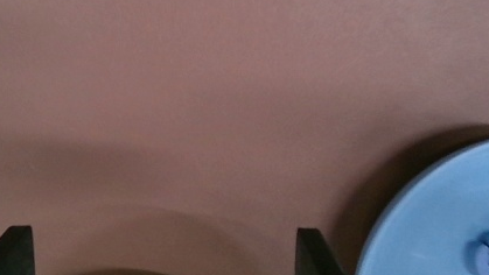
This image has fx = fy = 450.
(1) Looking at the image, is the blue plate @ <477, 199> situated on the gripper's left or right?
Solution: right
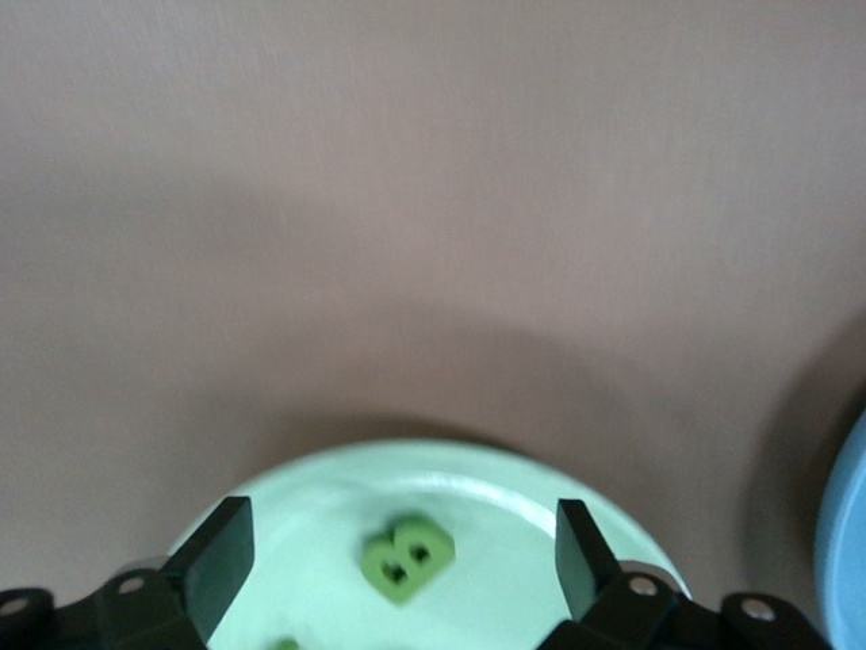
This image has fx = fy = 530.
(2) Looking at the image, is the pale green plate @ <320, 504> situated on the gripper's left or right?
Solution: left
